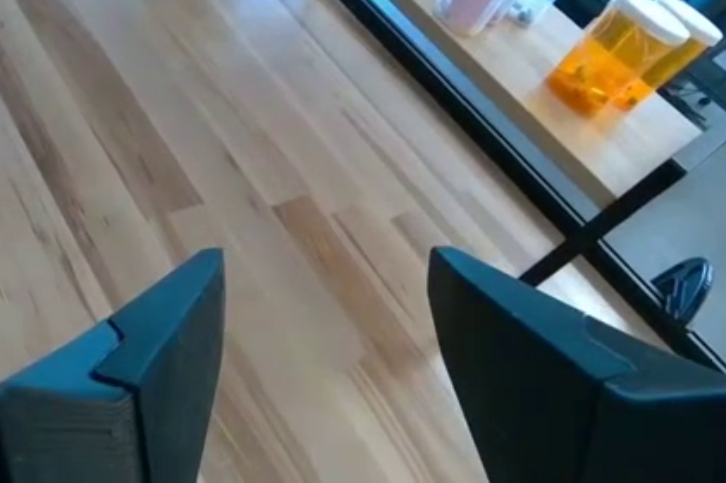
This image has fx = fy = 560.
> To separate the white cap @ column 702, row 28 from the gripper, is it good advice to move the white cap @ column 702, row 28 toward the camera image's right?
Yes
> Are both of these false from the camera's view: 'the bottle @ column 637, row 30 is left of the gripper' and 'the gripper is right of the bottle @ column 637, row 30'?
Yes
